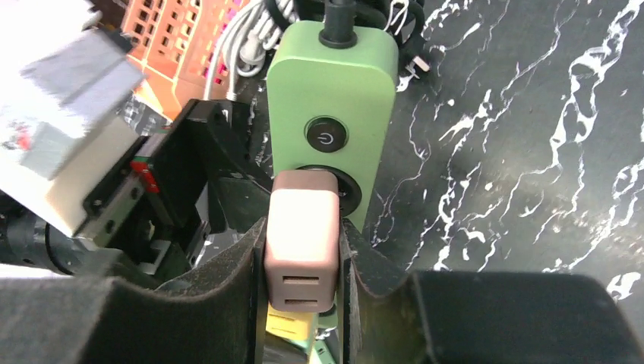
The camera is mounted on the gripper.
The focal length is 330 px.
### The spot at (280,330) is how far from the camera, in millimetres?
169 millimetres

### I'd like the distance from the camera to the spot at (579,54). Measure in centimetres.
27.7 centimetres

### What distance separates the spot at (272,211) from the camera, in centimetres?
12.4 centimetres

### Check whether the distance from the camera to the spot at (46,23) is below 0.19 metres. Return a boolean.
True

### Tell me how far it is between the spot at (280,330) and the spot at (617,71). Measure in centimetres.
32.3 centimetres

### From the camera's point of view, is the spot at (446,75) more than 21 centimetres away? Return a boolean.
True

